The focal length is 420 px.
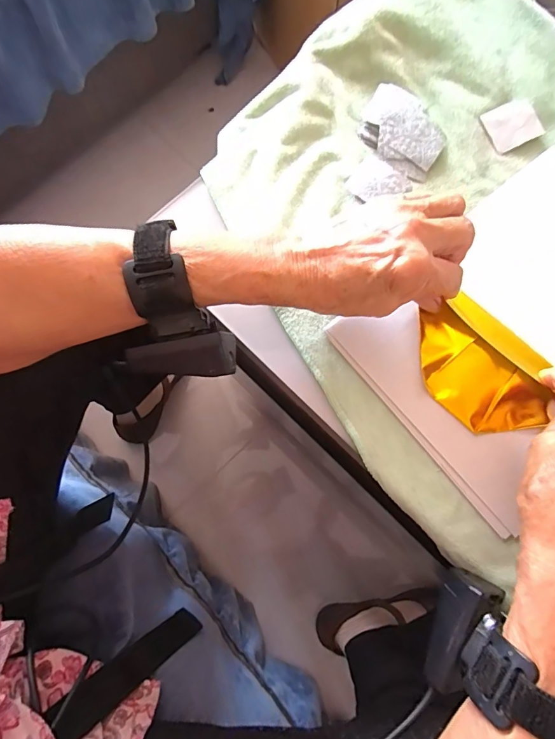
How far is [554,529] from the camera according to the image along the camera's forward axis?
213mm

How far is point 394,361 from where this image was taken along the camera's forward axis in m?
0.303

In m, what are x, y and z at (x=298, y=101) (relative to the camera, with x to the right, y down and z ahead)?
(0.018, -0.221, 0.352)

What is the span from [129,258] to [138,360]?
71 millimetres

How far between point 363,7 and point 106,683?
608 mm

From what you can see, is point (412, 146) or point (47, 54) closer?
point (412, 146)

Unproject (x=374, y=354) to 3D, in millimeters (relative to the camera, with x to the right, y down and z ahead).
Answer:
(72, -11, 304)

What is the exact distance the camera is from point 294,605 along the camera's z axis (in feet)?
3.168

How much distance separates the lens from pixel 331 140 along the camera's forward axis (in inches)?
13.85

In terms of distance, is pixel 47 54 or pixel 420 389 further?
pixel 47 54

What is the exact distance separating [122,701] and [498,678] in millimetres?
291

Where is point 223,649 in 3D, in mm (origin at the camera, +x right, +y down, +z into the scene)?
(-64, 336, 486)

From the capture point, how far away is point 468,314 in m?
0.303

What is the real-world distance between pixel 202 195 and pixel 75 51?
1.727ft

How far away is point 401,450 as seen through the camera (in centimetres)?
29.0

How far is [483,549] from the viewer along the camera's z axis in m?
0.274

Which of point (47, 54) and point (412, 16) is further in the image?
point (47, 54)

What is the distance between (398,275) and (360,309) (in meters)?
0.037

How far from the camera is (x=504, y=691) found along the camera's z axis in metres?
0.196

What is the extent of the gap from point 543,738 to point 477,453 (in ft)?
0.494

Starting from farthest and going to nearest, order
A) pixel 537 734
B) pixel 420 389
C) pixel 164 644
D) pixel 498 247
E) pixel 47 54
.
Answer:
pixel 47 54 → pixel 164 644 → pixel 498 247 → pixel 420 389 → pixel 537 734

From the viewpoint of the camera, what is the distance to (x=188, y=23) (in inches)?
33.51

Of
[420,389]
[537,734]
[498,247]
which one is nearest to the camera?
[537,734]
